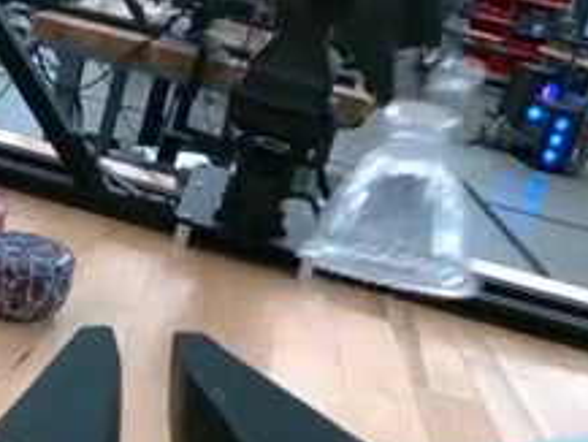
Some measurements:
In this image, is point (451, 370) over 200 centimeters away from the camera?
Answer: no
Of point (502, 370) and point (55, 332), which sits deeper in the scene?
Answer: point (502, 370)
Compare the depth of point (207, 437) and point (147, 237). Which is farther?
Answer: point (147, 237)
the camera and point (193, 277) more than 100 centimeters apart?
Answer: no
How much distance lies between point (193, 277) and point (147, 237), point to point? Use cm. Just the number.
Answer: 7.9
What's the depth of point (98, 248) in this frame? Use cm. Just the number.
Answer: 67.5
